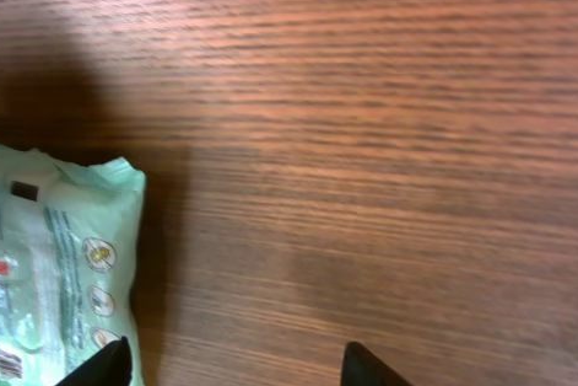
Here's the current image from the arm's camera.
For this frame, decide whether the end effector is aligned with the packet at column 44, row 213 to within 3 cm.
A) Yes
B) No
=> B
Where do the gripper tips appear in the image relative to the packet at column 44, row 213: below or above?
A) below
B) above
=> A
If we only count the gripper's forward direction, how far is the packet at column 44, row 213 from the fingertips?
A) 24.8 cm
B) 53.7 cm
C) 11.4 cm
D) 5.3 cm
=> D
